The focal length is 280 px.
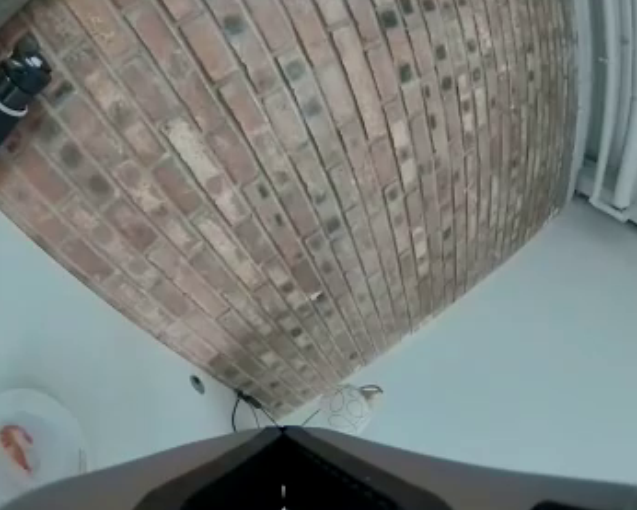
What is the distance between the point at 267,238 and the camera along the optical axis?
607mm

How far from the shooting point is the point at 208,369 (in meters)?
0.72

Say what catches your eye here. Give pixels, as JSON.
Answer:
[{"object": "plate", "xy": [34, 442]}]

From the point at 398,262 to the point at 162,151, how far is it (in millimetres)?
689

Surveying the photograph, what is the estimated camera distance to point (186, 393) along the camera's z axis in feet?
1.87

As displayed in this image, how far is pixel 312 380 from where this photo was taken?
984 mm

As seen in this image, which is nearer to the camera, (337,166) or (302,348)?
(337,166)

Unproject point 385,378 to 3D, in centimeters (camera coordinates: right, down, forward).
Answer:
(28.2, 49.2, 105.3)

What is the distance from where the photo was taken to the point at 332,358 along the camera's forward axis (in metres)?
0.96

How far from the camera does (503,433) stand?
802 mm

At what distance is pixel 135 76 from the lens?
352mm

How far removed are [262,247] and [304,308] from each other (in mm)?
244

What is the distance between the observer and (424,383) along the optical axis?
1.00 metres

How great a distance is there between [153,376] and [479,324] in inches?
46.81

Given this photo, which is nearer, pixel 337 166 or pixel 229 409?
pixel 337 166

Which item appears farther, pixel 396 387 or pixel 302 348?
pixel 396 387

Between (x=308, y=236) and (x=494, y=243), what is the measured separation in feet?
2.83

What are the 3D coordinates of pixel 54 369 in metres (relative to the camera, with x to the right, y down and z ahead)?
(-0.382, 0.157, 0.275)
